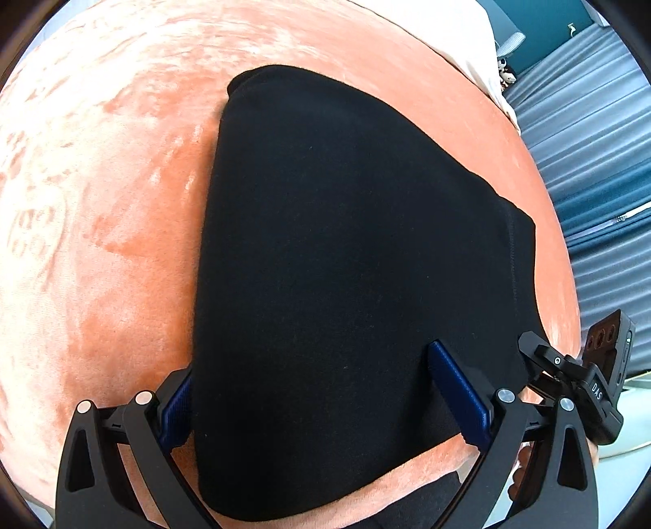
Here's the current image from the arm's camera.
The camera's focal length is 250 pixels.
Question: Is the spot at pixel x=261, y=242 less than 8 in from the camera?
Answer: Yes

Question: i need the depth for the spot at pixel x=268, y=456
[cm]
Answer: 7.7

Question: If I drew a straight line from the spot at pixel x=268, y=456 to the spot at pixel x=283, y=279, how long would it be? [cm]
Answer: 7.1

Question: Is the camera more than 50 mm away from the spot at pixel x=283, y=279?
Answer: Yes

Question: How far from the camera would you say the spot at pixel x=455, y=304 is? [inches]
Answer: 5.6

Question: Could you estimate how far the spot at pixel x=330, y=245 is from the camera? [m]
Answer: 0.112

